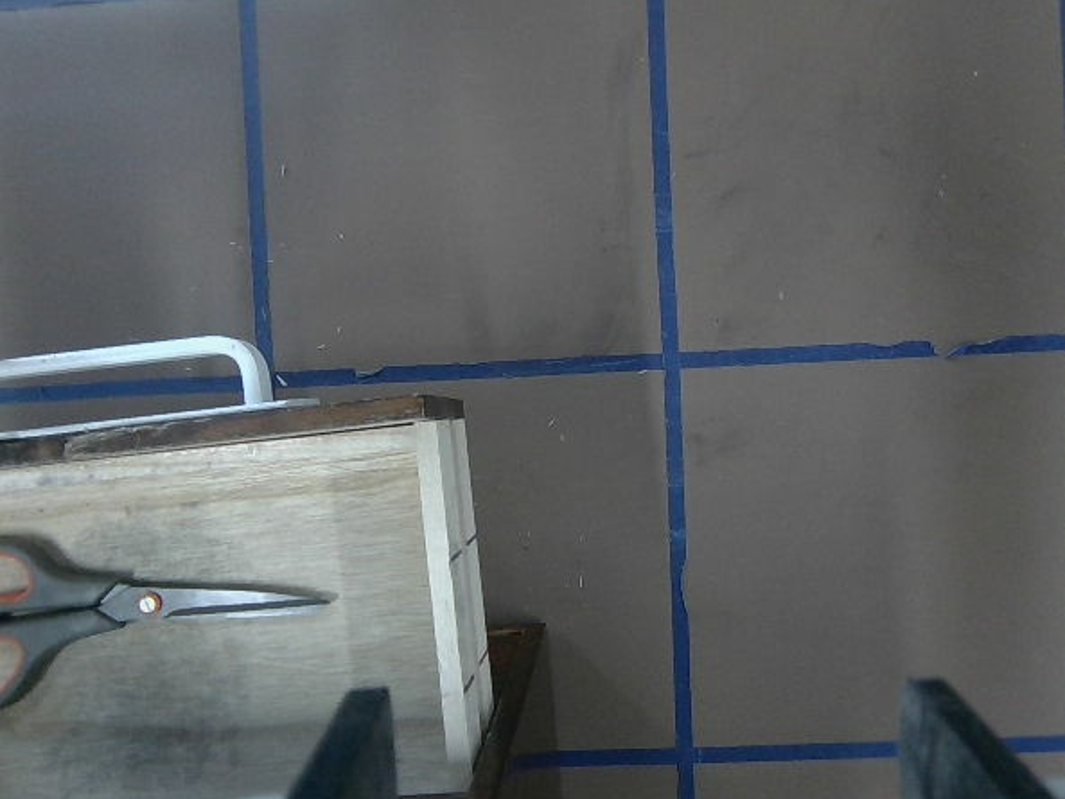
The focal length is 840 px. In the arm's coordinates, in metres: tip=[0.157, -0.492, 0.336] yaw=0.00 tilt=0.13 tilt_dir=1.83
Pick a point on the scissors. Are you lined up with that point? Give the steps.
Scissors: pixel (58, 602)
Where the gripper would land: (624, 512)
Offset right in the image ≈ -0.266 m
Offset up in the image ≈ -0.025 m
Image right, in the arm's axes = (cos(yaw), sin(yaw)) = (cos(0.00), sin(0.00)) = (1.000, 0.000)
Image up, in the arm's axes = (-sin(yaw), cos(yaw)) = (0.000, 1.000)
Move = offset right × image right + offset up × image up = -0.266 × (1.000, 0.000) + (-0.025) × (0.000, 1.000) = (-0.266, -0.025) m
Goal = tip + move = (0.157, -0.492) + (-0.266, -0.025) = (-0.109, -0.517) m
Length of the move = √((-0.266)² + (-0.025)²) = 0.267 m
Lined up (within 0.02 m)? 0.267 ≥ 0.02, so no
